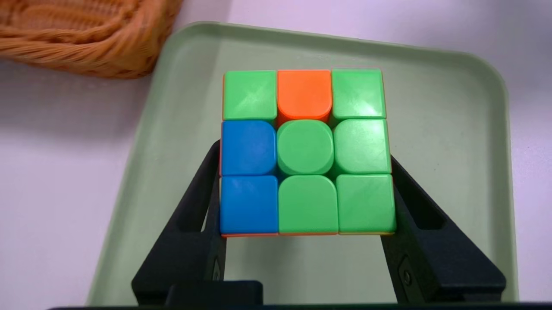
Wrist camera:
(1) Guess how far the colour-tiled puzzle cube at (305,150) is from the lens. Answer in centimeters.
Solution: 10.0cm
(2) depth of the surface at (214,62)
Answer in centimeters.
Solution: 23.4cm
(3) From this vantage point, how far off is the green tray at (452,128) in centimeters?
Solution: 21.3cm
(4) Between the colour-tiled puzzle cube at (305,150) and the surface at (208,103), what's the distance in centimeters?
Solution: 14.6cm
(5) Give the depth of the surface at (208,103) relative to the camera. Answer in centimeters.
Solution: 22.4cm
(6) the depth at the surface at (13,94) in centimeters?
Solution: 23.7cm
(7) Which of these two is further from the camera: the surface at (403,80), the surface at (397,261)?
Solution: The surface at (403,80)
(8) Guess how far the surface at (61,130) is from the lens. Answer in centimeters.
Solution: 22.7cm
